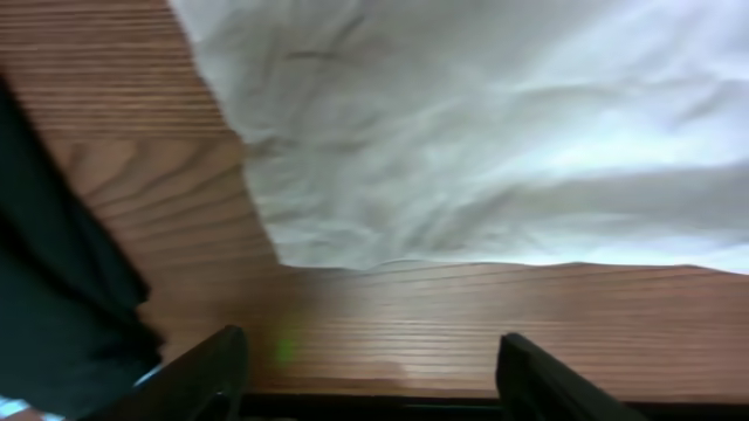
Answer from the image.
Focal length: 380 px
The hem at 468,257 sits 12 centimetres from the gripper's fingertips.
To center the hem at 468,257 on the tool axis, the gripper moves 5 centimetres to the right and 4 centimetres down.
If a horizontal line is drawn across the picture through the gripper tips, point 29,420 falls below it.
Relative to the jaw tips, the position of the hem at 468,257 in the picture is higher.
